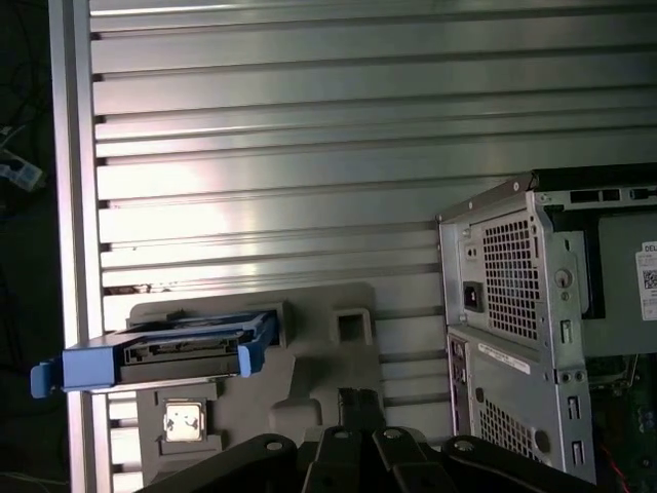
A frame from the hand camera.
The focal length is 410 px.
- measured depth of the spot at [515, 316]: 26.8 centimeters
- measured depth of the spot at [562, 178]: 21.1 centimeters
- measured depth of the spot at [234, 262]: 37.3 centimeters
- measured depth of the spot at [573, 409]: 20.1 centimeters
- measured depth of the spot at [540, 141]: 38.6 centimeters
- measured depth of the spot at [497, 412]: 27.2 centimeters
